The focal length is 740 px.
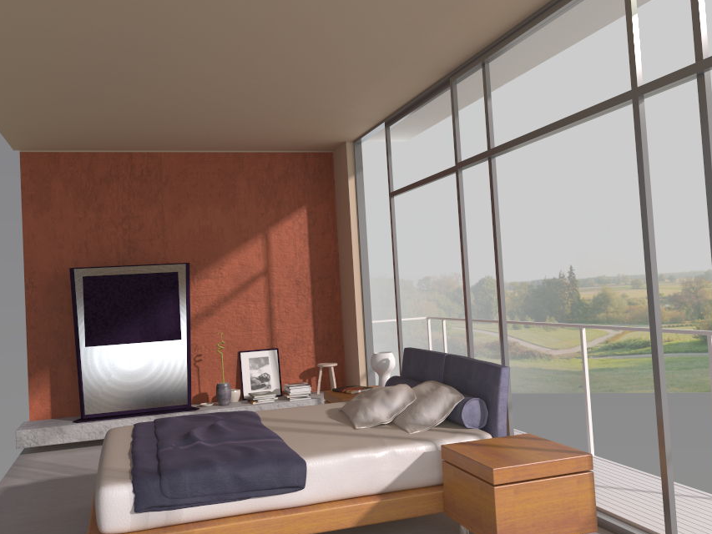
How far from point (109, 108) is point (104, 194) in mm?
1956

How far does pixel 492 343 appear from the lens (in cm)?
2486

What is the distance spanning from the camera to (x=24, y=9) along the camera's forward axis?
13.8ft

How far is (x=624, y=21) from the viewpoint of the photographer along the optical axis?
76.2 ft

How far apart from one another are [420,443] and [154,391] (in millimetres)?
4382

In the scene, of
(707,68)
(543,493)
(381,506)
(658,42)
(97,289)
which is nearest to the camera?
(707,68)

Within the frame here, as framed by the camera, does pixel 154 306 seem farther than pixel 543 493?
Yes

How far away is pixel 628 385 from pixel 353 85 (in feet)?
64.9

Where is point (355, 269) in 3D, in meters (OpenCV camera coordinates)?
(-0.01, 0.02, 8.44)

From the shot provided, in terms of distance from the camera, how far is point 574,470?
3.70m

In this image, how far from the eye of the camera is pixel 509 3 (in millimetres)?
4497

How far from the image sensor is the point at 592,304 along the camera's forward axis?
23.6 m

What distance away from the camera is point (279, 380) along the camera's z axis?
864 centimetres

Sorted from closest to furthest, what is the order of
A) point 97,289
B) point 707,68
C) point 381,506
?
point 707,68 < point 381,506 < point 97,289

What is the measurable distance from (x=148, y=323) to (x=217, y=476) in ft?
14.2

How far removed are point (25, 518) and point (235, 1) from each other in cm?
380

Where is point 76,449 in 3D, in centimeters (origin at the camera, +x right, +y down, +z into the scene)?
(-285, 186, 764)

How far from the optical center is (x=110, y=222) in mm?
8245

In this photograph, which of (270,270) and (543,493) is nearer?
(543,493)

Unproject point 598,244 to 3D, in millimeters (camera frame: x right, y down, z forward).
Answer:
(7753, -708, 23543)

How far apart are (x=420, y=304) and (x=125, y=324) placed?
18591mm

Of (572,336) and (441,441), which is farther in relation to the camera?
(572,336)

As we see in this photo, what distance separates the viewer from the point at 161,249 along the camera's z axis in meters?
8.40
